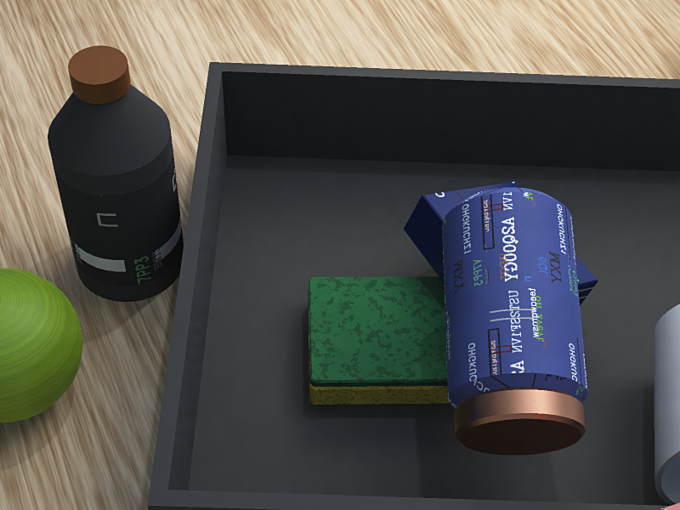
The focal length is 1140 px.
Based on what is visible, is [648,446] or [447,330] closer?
[447,330]

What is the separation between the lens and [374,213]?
72.0cm

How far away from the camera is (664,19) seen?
34.09 inches

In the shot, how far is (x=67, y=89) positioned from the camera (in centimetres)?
79.4

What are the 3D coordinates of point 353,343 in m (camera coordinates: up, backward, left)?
(-0.049, -0.625, -0.007)

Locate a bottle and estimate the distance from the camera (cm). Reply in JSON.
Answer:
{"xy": [116, 180], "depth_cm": 59.8}

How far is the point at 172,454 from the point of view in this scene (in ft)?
1.72

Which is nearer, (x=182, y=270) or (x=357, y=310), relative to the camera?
(x=182, y=270)

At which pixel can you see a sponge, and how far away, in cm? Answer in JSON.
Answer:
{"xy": [376, 341], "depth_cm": 62.7}

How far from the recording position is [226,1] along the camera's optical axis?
33.96 inches

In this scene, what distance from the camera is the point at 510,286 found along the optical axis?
53.2 cm

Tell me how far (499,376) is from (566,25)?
1.386 ft

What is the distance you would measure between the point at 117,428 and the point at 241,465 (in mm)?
73

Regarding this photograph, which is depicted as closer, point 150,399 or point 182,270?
point 182,270

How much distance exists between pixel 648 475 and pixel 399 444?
0.435 feet

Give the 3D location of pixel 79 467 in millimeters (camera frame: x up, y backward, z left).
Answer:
(-113, -604, 138)

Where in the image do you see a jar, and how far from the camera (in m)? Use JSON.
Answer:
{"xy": [513, 323], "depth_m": 0.523}

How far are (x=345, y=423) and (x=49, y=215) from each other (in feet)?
0.79

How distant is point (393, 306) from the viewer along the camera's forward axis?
643mm

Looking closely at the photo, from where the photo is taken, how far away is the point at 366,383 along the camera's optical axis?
61.1cm
